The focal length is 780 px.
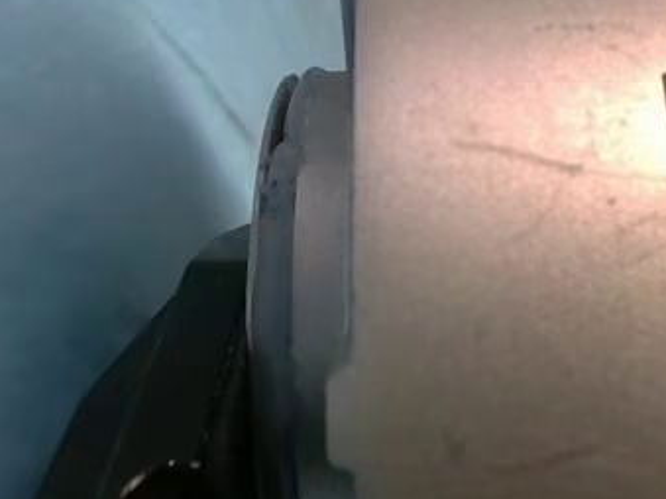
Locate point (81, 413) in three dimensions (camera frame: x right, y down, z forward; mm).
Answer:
(-22, 15, 72)

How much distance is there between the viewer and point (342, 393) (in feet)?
0.197

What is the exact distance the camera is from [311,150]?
0.075 m

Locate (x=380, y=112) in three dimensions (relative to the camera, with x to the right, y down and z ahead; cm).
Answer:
(0.4, -1.1, 6.2)

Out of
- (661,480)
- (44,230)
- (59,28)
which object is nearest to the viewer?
(661,480)

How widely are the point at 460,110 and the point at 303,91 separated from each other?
1.04 inches

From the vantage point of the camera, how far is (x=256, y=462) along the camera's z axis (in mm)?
73

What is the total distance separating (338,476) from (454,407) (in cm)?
1.8

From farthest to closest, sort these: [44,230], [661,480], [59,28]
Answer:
[59,28], [44,230], [661,480]

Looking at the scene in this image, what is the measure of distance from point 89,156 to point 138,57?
0.108 ft

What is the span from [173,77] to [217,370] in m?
0.095

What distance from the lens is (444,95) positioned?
0.062 meters

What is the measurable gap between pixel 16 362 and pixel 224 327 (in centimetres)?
2.7

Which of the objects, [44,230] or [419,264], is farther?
[44,230]

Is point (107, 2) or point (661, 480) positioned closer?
point (661, 480)

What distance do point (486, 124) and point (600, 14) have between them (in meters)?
0.015

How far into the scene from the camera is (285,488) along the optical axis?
7.3 cm

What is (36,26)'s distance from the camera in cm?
11.5

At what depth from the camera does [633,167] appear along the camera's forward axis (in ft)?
0.196

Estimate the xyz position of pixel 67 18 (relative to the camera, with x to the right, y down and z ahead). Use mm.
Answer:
(-42, -37, 124)

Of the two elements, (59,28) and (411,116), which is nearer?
(411,116)

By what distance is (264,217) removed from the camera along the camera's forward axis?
0.240ft

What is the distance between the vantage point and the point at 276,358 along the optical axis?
70mm
